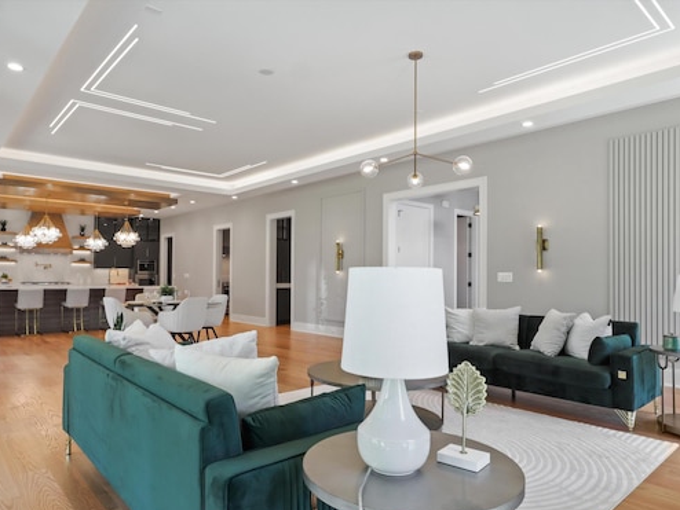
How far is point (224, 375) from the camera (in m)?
1.748
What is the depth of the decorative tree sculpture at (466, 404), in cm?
142.1
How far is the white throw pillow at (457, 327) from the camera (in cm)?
486.7
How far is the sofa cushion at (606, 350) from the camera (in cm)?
377.5
